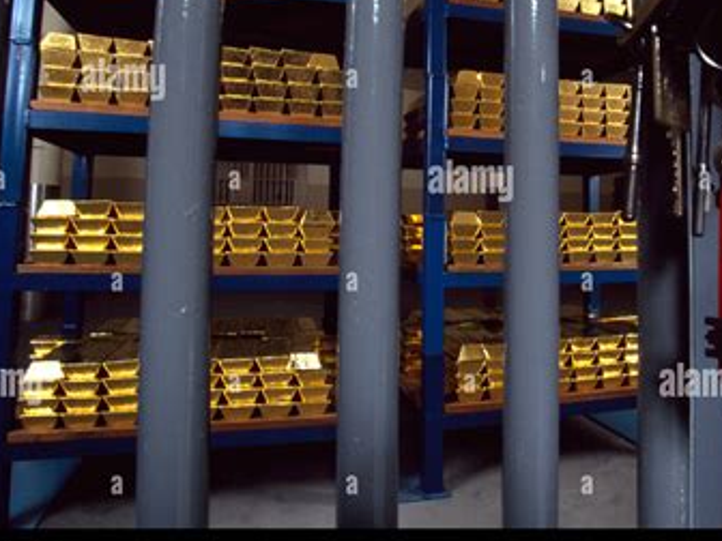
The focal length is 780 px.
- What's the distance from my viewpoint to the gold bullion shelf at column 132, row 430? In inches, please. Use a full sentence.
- The depth of the gold bullion shelf at column 132, row 430 is 70.5 in.
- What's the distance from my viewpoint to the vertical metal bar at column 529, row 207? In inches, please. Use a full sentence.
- The depth of the vertical metal bar at column 529, row 207 is 25.4 in.
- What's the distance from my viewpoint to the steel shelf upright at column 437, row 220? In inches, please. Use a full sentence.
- The depth of the steel shelf upright at column 437, row 220 is 77.8 in.
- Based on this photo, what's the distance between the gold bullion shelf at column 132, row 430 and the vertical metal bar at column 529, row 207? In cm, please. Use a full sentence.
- Measured point to point, the gold bullion shelf at column 132, row 430 and the vertical metal bar at column 529, row 207 are 149.7 cm apart.
